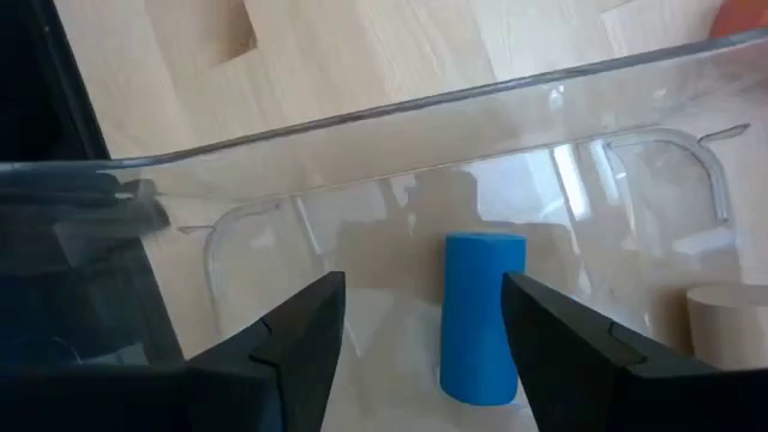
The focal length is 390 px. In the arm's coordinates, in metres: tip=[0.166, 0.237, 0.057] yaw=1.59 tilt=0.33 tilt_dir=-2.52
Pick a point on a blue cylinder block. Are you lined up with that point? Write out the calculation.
Blue cylinder block: pixel (483, 315)
Spot straight below the gripper: (439, 247)
Error right in the image ≈ 0.018 m
Error up in the image ≈ -0.019 m
Image right, in the arm's axes = (cos(yaw), sin(yaw)) = (cos(1.59), sin(1.59)) = (-0.019, 1.000)
Image up, in the arm's axes = (-sin(yaw), cos(yaw)) = (-1.000, -0.019)
Move = error right * image right + error up * image up = 0.018 * (-0.019, 1.000) + (-0.019) * (-1.000, -0.019) = (0.019, 0.018) m
New position = tip + move = (0.166, 0.237) + (0.019, 0.018) = (0.185, 0.255) m
Length of the move = sqrt(0.019^2 + 0.018^2) = 0.026 m
Lined up (within 0.02 m)? 0.026 >= 0.02, so no
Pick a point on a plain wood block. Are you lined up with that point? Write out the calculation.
Plain wood block: pixel (726, 324)
Spot straight below the gripper: (439, 247)
Error right in the image ≈ 0.103 m
Error up in the image ≈ -0.021 m
Image right, in the arm's axes = (cos(yaw), sin(yaw)) = (cos(1.59), sin(1.59)) = (-0.019, 1.000)
Image up, in the arm's axes = (-sin(yaw), cos(yaw)) = (-1.000, -0.019)
Move = error right * image right + error up * image up = 0.103 * (-0.019, 1.000) + (-0.021) * (-1.000, -0.019) = (0.019, 0.103) m
New position = tip + move = (0.166, 0.237) + (0.019, 0.103) = (0.185, 0.340) m
Length of the move = sqrt(0.019^2 + 0.103^2) = 0.105 m
Lined up (within 0.02 m)? 0.105 >= 0.02, so no
